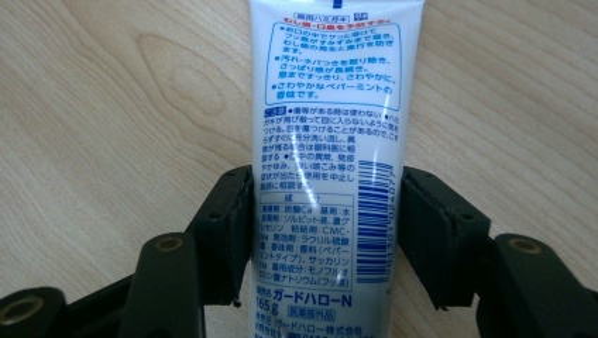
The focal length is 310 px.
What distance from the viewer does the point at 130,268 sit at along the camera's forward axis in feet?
0.377

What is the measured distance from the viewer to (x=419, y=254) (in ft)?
0.254

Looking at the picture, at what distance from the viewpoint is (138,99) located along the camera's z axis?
118mm

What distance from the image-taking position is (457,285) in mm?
67

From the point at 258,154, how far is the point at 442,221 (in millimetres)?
47

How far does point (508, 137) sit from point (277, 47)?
8.6cm

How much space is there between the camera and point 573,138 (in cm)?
10.6

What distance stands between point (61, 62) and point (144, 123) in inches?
1.69

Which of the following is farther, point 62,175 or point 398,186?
point 62,175

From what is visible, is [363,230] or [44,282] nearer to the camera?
[363,230]

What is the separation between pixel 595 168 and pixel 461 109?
0.049 metres

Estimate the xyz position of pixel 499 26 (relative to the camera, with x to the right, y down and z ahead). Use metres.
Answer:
(0.072, -0.051, 0.109)

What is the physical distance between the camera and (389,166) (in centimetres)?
7.6

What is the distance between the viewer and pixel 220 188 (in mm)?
79

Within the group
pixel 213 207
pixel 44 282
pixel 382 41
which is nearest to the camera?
pixel 213 207

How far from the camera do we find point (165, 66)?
0.118 meters

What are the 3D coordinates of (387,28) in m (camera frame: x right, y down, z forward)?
(0.027, -0.043, 0.093)

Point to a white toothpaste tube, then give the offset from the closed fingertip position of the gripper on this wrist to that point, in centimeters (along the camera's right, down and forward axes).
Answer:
(327, 162), offset (-0.1, -0.8, -3.0)
